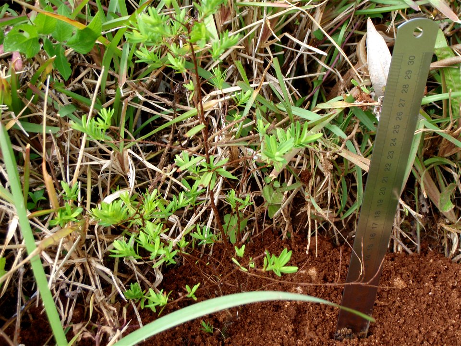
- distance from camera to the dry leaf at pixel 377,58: 48.2 cm.
